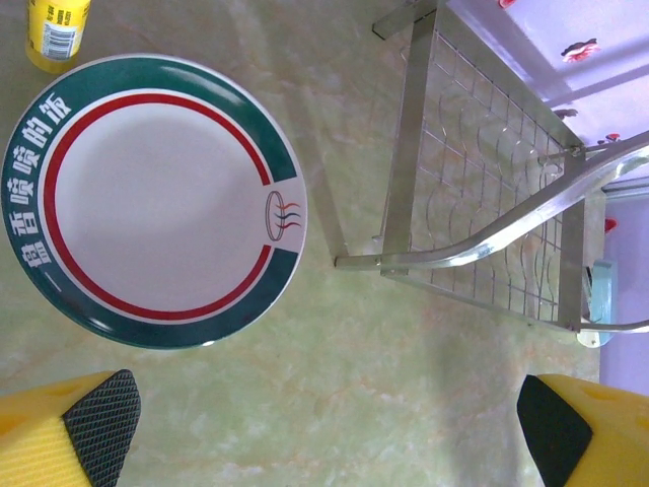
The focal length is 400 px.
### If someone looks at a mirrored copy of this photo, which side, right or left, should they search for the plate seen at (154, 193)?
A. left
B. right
B

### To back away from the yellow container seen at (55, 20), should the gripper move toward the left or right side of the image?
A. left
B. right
B

